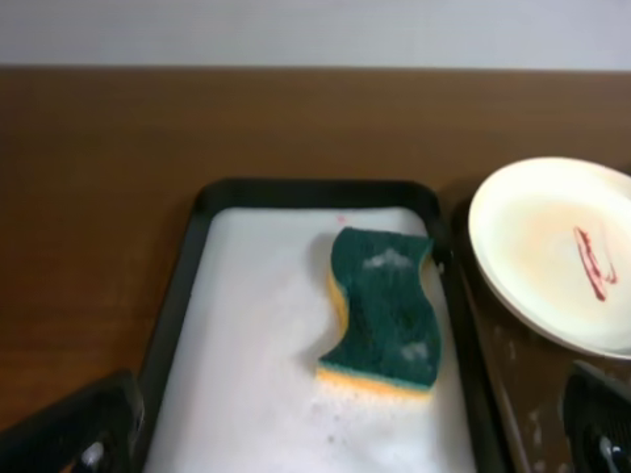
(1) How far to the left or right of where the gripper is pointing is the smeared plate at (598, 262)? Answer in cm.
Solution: Right by 19.4 cm
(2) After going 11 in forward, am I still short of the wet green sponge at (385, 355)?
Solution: No
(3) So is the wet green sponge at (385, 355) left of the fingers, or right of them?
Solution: Right
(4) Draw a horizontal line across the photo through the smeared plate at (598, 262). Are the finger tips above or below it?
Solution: Below
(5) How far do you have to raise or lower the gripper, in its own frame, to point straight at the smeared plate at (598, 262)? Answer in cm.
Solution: Down by 9.2 cm
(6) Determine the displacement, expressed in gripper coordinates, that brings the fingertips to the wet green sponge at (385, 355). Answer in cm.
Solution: Right by 1.9 cm, down by 9.6 cm and forward by 11.9 cm
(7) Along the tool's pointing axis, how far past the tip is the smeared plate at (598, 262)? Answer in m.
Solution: 0.222 m
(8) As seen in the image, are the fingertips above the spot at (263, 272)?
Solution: No
